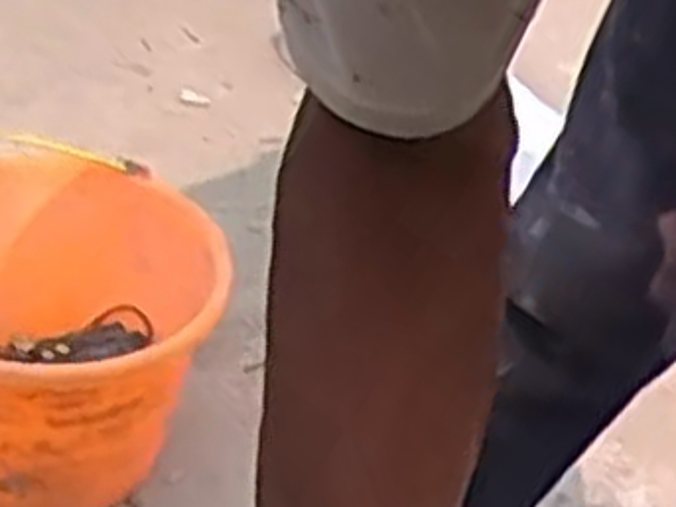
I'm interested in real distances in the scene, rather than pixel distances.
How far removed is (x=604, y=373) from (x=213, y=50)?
1.029 metres

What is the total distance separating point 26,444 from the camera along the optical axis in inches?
40.33

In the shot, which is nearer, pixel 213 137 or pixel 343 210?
pixel 343 210

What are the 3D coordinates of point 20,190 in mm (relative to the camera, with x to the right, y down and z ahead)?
(-272, -54, 1160)

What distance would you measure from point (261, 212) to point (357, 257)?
1.068 m

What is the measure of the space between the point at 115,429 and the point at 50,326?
168 millimetres

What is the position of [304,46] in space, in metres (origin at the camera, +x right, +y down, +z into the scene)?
(-0.010, -0.062, 0.404)

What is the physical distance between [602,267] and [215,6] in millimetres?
1138

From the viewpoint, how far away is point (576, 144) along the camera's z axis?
69.2 centimetres

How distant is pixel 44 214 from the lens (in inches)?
46.15

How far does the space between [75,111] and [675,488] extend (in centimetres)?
76.2

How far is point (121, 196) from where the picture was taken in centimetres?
119.4

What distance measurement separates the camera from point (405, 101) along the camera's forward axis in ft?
1.293

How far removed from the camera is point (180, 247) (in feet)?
3.761

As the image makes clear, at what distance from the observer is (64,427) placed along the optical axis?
1020 millimetres

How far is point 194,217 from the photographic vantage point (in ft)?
3.722

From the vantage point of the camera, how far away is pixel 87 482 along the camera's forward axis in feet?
3.586

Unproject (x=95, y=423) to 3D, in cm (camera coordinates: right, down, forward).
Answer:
(-18.2, 12.7, 102.3)

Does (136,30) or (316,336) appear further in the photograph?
(136,30)

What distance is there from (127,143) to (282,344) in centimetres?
111.2
